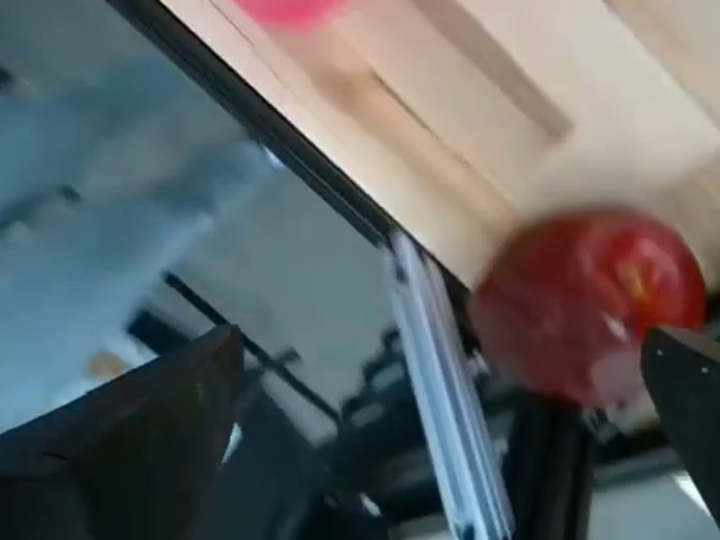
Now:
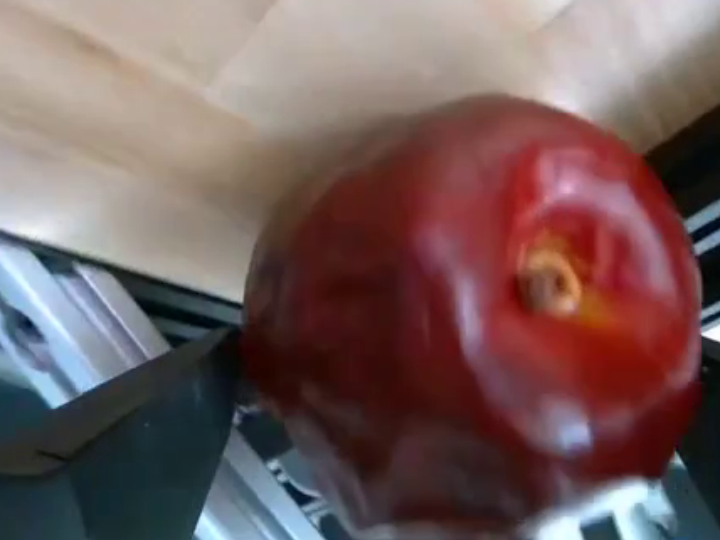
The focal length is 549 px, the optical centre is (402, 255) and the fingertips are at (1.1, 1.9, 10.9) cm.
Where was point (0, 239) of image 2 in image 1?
[406, 236]
